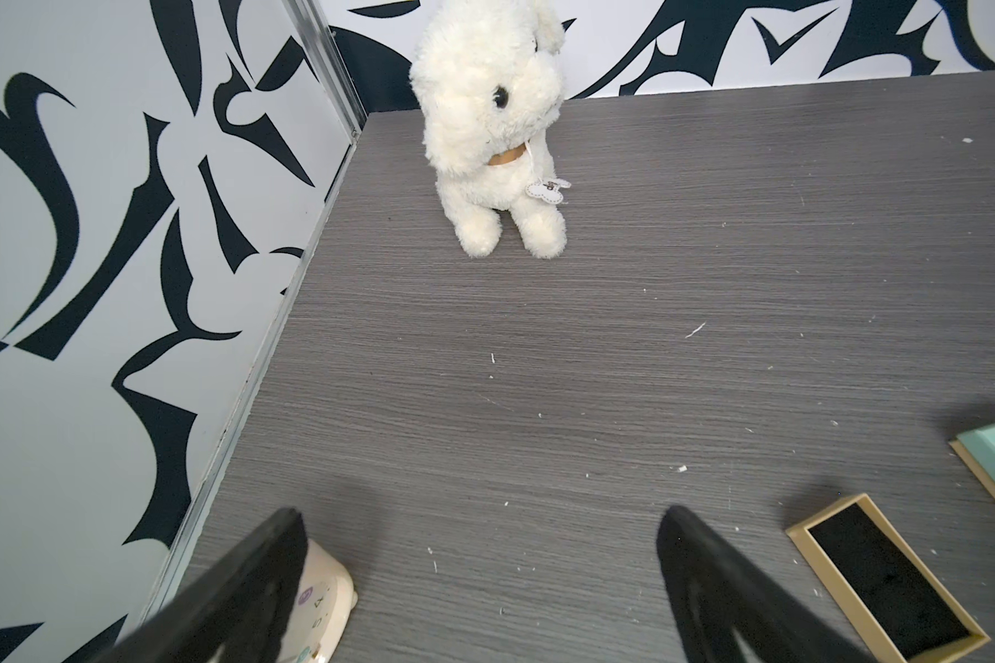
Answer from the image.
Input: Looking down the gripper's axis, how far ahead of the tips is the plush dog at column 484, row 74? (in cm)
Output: about 23.7 centimetres
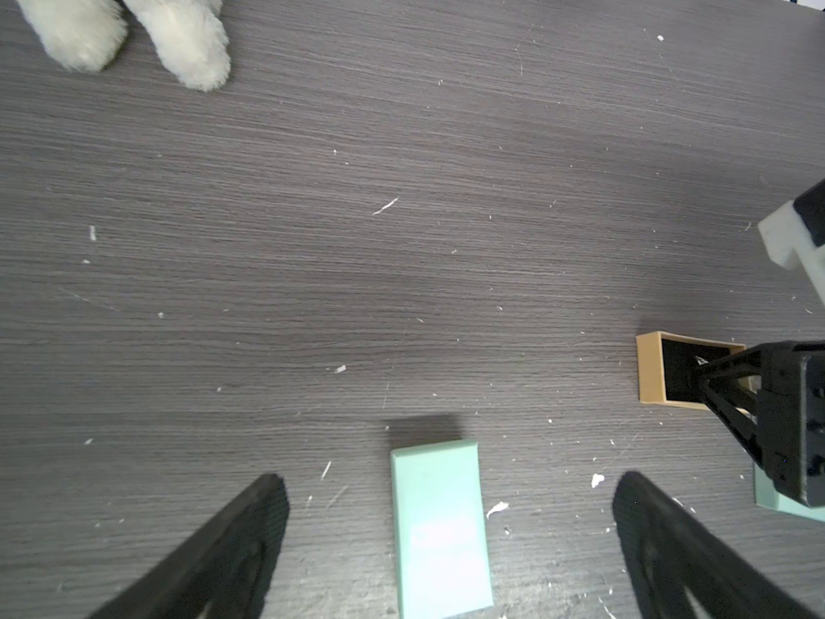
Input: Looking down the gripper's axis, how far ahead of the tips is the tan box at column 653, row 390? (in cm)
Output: about 13.8 centimetres
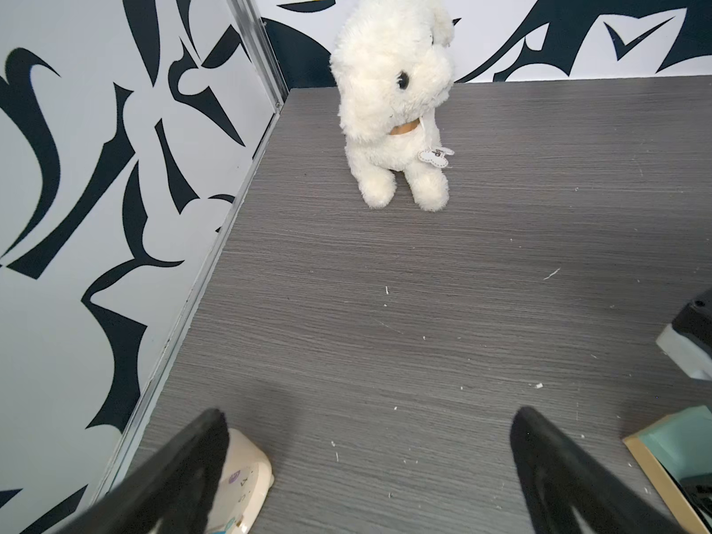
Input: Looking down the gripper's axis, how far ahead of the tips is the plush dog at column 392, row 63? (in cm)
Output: about 23.4 centimetres
